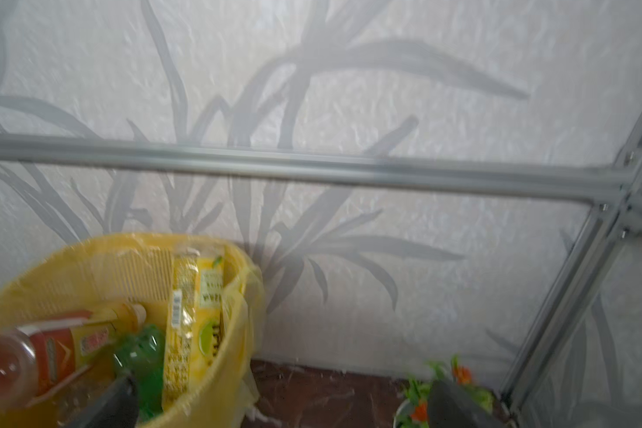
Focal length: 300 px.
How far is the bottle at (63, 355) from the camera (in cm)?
27.7
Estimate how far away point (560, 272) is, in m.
0.457
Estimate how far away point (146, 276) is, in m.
0.420
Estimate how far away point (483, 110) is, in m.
0.383
